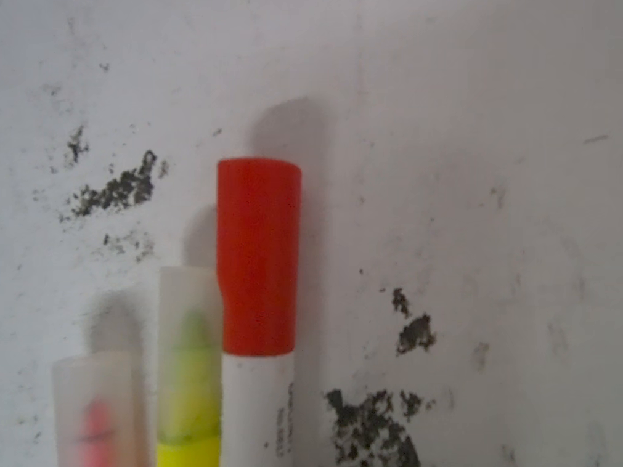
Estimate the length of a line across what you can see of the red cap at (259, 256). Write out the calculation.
Actual size ≈ 1.7 cm
Edge pixels: (217, 256), (298, 257)
Apparent size = √((298 - 217)² + (257 - 256)²) = 81 px
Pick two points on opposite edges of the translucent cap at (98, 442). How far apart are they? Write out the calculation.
Actual size ≈ 1.8 cm
Edge pixels: (57, 445), (134, 441)
Apparent size = √((134 - 57)² + (445 - 441)²) = 77 px
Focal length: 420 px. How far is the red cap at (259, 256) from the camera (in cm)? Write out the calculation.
Depth = focal length · actual size / apparent size = 420 · 1.7 / 81 = 8.8 cm
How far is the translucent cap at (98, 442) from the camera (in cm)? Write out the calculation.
Depth = focal length · actual size / apparent size = 420 · 1.8 / 77 = 9.8 cm
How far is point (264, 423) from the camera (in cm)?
8.9
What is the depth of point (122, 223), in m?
0.103
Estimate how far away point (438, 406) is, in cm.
9.6
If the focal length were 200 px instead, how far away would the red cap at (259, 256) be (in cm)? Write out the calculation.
Depth = focal length · actual size / apparent size = 200 · 1.7 / 81 = 4.2 cm
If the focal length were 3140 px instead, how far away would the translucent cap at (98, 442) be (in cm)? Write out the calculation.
Depth = focal length · actual size / apparent size = 3140 · 1.8 / 77 = 73.4 cm
